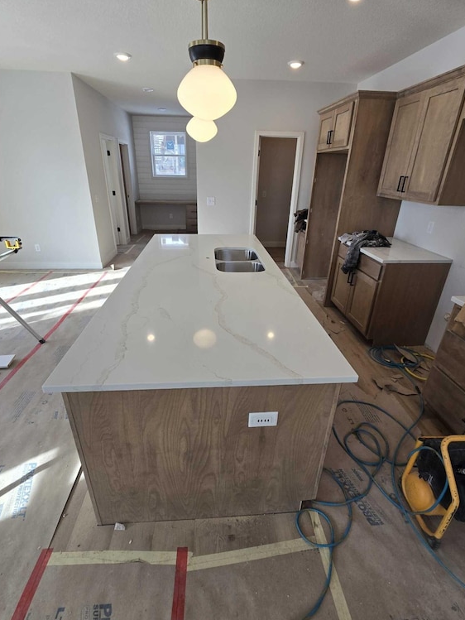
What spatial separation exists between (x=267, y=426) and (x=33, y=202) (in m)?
4.83

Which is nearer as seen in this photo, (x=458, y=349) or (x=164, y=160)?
(x=458, y=349)

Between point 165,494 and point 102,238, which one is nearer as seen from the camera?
point 165,494

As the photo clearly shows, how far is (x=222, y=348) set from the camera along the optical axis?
122 centimetres

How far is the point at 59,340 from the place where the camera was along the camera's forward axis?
289cm

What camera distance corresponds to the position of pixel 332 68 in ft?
11.0

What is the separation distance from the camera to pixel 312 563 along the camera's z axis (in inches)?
53.6

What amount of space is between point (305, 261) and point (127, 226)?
4159 mm

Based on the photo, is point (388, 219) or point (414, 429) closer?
point (414, 429)

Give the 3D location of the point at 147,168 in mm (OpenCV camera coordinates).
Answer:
(-2141, -3570, 7181)

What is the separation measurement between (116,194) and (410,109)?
17.3 ft

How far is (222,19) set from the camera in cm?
225

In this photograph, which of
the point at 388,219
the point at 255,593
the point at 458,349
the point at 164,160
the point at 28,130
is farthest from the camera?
the point at 164,160

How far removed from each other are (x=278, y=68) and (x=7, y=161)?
3.87 meters

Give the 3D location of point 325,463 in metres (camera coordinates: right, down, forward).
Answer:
(0.55, 0.91, 1.79)

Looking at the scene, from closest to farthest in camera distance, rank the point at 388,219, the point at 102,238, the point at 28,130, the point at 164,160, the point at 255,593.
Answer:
the point at 255,593 → the point at 388,219 → the point at 28,130 → the point at 102,238 → the point at 164,160

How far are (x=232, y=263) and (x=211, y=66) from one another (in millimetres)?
1541

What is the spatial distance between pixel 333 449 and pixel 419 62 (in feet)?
11.9

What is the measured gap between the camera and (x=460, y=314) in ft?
5.73

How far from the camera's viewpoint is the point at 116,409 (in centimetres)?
115

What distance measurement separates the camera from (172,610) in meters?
1.20

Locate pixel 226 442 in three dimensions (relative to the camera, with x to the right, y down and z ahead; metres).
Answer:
(-0.03, 0.56, 1.28)

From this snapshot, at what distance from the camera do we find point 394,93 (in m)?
2.73
